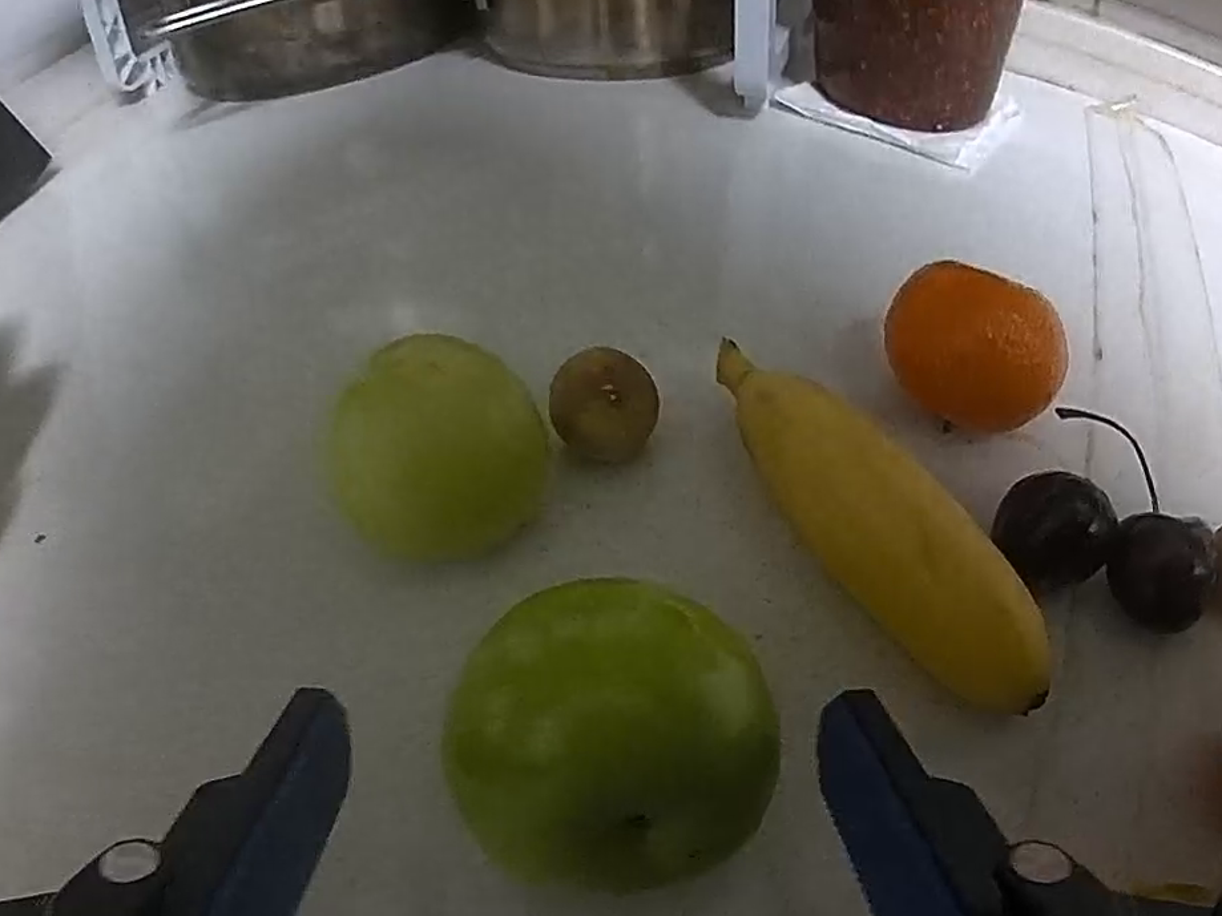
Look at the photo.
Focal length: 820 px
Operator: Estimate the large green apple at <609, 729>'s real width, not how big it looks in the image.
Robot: 48 millimeters
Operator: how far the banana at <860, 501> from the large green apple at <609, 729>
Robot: 76 millimeters
